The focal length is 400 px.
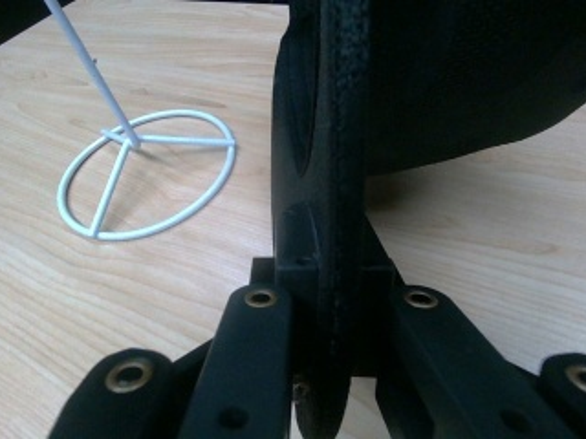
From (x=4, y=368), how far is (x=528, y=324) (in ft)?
0.874

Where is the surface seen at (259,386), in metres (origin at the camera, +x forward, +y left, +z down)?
(0.054, 0.005, 0.023)

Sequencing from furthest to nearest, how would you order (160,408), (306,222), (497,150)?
(497,150) → (306,222) → (160,408)

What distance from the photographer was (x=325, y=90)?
63 mm

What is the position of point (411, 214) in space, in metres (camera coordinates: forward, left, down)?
(0.236, -0.069, -0.003)

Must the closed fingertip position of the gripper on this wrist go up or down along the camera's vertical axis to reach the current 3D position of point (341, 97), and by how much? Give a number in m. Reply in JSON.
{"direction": "up", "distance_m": 0.027}

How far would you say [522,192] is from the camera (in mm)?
234

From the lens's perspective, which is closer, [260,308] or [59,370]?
[260,308]

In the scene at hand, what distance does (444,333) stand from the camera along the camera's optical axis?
67 mm

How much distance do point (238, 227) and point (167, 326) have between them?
0.238 ft

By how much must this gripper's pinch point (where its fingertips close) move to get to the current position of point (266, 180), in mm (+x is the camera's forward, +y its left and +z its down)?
(160, 23, -35)

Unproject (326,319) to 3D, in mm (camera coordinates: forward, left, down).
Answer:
(74, -6, 18)

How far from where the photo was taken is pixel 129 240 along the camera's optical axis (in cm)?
25.4

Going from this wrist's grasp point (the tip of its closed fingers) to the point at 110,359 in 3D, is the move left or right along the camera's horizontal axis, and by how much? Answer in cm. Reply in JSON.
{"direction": "left", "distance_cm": 3.3}

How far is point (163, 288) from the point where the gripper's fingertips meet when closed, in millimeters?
142

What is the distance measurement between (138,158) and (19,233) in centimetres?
10.0

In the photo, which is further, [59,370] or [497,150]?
[497,150]

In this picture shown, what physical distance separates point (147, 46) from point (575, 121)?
417mm

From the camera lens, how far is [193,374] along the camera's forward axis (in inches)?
2.69

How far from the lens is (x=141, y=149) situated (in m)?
0.317

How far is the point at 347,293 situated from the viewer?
0.231 ft

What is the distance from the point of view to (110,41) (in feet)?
1.552

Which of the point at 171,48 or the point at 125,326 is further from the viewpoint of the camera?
the point at 171,48

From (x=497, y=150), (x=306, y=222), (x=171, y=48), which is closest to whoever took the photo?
(x=306, y=222)

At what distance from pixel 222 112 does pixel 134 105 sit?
9.5 centimetres

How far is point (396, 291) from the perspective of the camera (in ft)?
0.260

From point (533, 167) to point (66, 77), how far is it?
45.5 cm
